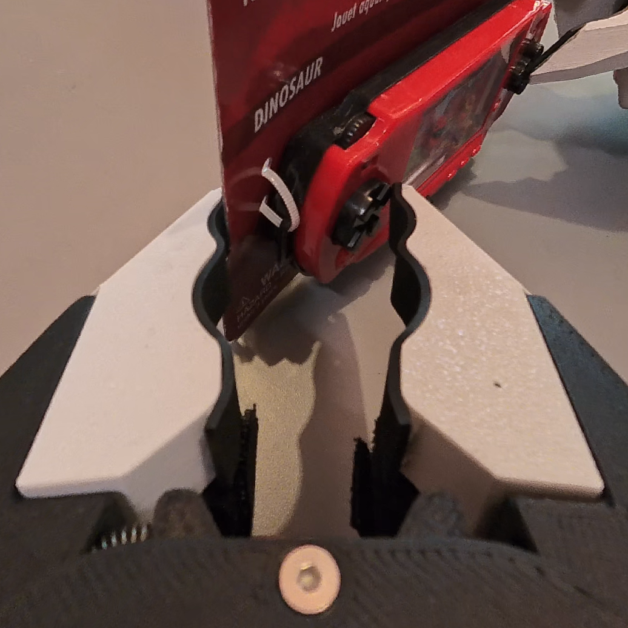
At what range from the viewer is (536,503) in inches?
2.53

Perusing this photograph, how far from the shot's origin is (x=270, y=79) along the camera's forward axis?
0.100 meters

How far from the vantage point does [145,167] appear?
0.669ft

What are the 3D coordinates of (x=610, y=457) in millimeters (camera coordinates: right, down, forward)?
(39, 18, 68)

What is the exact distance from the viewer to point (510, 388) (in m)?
0.076

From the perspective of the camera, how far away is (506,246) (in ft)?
0.760

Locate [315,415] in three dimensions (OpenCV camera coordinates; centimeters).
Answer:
(0.0, 3.3, 17.9)

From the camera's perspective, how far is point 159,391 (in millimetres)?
76

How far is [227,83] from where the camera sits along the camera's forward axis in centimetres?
9.1

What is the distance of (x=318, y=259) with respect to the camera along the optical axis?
0.455 feet

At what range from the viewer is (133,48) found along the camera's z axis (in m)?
0.230
